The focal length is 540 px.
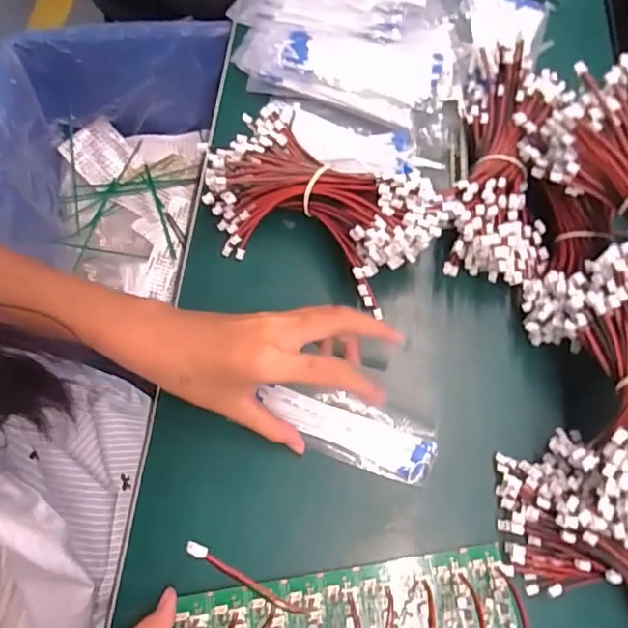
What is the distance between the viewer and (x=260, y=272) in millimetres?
431

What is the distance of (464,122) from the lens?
17.02 inches

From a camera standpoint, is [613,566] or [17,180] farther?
[17,180]

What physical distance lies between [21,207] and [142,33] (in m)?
0.264

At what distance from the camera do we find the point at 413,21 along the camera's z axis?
481 mm

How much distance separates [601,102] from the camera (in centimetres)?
33.0

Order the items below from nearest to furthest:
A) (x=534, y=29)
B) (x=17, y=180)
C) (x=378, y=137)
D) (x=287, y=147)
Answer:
1. (x=287, y=147)
2. (x=378, y=137)
3. (x=534, y=29)
4. (x=17, y=180)

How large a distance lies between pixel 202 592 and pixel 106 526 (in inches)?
4.73

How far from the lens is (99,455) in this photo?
1.366 ft

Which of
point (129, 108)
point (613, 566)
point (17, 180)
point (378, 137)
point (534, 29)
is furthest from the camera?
point (129, 108)

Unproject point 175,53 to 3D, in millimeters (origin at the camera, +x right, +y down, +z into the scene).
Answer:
(-181, -341, 710)

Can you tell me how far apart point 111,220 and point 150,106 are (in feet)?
0.580

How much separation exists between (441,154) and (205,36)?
1.369 ft

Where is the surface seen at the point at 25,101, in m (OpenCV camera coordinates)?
(-0.358, -0.263, 0.674)

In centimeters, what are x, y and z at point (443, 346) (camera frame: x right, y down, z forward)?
(9.9, 2.5, 41.4)

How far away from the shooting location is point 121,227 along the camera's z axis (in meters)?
0.745

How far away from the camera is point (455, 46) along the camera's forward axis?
0.481 metres

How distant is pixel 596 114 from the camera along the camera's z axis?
32.9 cm

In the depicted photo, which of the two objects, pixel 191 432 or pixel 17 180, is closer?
pixel 191 432

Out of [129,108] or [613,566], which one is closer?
[613,566]

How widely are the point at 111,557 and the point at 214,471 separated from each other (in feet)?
0.427

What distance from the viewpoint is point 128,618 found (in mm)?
310

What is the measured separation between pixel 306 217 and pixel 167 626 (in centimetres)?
28.5
